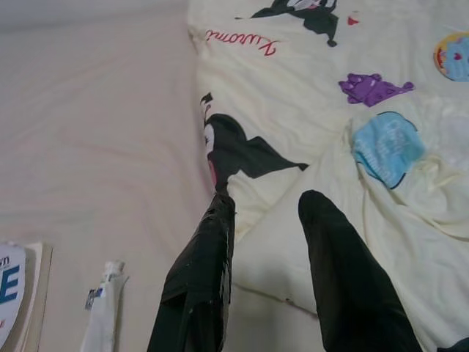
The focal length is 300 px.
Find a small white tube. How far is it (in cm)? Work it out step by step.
Location: (98, 340)
Edges: (92, 305), (117, 309)
Size in the image = √((117 − 92)² + (309 − 305)²) = 25 px
Actual size ≈ 1.9 cm
Distance = focal length × actual size ÷ size in the image = 300 × 1.9 ÷ 25 = 22.8 cm
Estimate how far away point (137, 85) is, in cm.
37.2
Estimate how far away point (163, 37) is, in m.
0.428
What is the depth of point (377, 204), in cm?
19.5
